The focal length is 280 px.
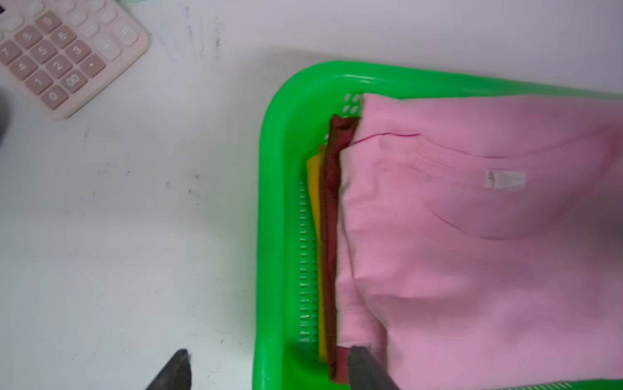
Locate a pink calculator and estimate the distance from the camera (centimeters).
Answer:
(45,38), 22.1 centimeters

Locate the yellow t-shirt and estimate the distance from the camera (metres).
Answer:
(312,198), 0.258 metres

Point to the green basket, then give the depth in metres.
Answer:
(271, 234), 0.170 metres

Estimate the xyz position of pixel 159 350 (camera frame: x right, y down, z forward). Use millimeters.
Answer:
(-127, 121, 214)

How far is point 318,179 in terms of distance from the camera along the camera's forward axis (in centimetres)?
25.5

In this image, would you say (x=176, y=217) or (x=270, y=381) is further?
(x=176, y=217)

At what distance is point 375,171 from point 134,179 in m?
0.210

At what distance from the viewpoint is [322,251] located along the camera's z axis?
0.777 feet

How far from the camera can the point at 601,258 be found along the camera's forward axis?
0.264 meters

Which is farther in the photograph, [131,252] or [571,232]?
[571,232]

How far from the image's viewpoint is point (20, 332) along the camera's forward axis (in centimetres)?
18.8

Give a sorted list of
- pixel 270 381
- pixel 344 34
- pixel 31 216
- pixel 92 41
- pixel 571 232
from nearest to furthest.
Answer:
pixel 270 381
pixel 31 216
pixel 92 41
pixel 571 232
pixel 344 34

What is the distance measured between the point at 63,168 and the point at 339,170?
0.791 ft

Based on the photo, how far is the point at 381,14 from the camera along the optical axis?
35.1 cm

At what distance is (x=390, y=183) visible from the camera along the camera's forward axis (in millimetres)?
230

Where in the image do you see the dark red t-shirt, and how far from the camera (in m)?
(331, 215), 0.231 m

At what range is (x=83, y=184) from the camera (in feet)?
0.729

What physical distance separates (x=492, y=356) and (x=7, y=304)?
36.9cm

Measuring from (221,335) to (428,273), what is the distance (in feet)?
0.575

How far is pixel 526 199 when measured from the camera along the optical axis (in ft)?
0.843

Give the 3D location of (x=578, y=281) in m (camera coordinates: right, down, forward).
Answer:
(0.212, 0.066, 0.254)

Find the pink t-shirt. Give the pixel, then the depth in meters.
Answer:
[485,258], 0.242 meters
